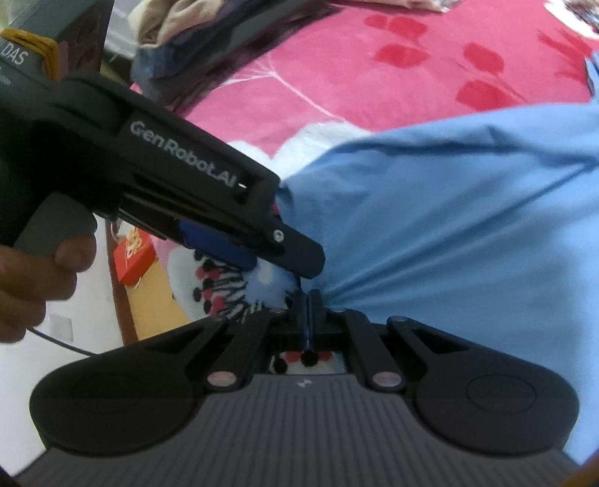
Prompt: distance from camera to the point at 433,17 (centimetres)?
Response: Close to 17.7cm.

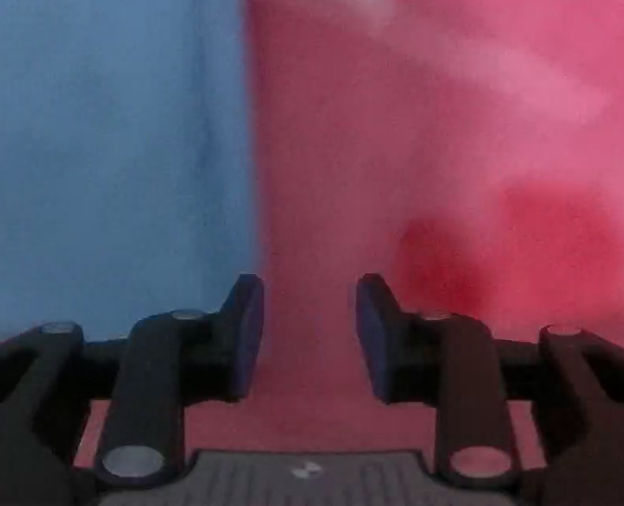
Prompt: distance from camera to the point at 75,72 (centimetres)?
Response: Close to 20.7cm.

